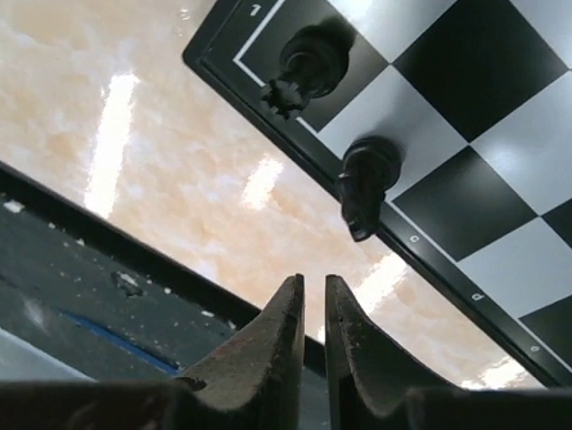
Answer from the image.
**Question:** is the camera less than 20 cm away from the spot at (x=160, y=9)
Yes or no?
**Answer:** Yes.

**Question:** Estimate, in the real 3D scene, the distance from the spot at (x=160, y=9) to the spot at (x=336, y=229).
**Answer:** Approximately 9.8 cm.

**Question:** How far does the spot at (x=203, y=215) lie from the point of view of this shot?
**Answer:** Approximately 21.6 cm.

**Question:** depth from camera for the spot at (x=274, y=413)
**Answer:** Approximately 6.5 cm.

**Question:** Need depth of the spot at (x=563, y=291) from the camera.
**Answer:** Approximately 15.6 cm.

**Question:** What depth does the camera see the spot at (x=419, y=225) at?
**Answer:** Approximately 16.0 cm.

